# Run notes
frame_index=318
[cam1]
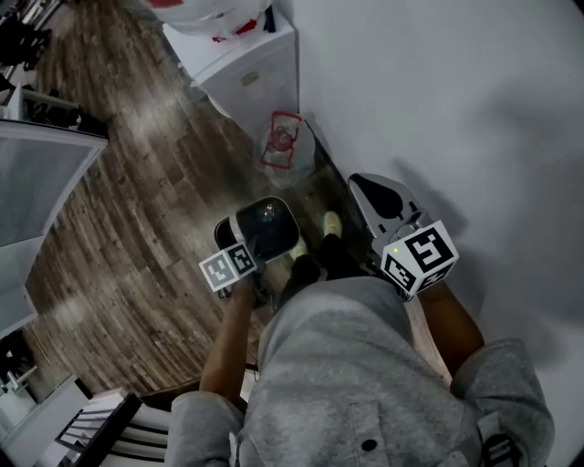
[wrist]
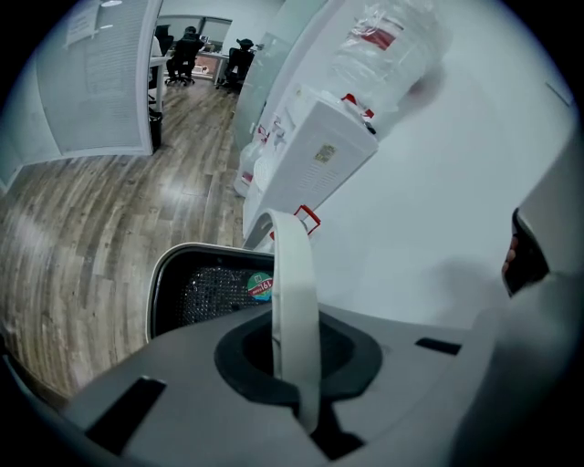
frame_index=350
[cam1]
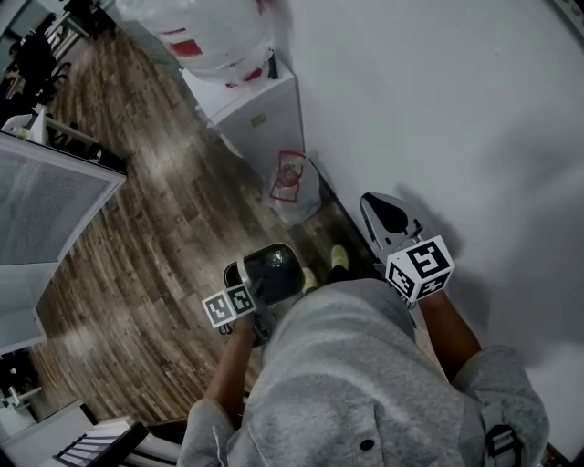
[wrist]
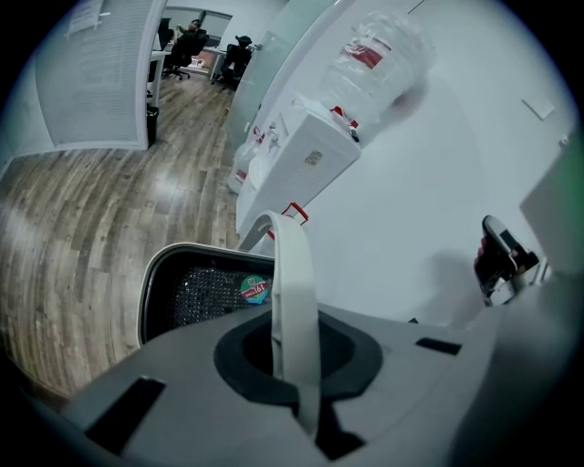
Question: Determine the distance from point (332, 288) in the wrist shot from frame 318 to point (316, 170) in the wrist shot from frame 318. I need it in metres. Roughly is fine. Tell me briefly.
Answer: Around 0.48 m.

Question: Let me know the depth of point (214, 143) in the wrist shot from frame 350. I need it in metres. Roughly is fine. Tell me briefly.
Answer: Roughly 1.20 m.

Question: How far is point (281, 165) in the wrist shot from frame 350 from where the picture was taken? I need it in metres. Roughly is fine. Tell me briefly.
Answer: Roughly 0.48 m.

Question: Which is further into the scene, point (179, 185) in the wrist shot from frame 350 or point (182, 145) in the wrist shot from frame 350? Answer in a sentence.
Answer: Point (182, 145) in the wrist shot from frame 350 is the farther one.

